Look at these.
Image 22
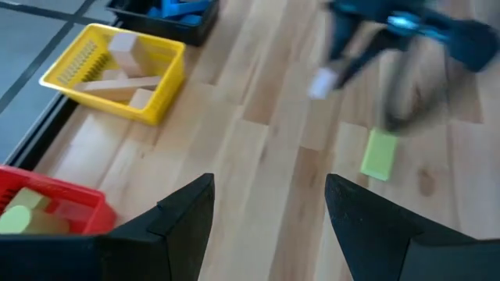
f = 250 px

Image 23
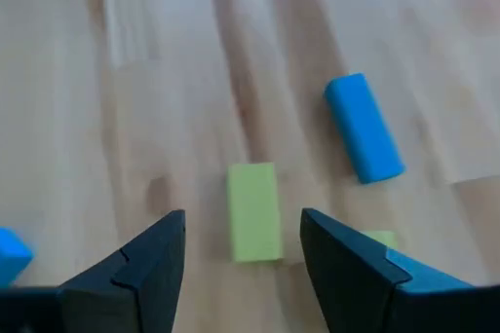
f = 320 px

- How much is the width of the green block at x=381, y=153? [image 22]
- 1.3 inches
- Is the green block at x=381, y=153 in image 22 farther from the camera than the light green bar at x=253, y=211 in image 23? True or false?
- true
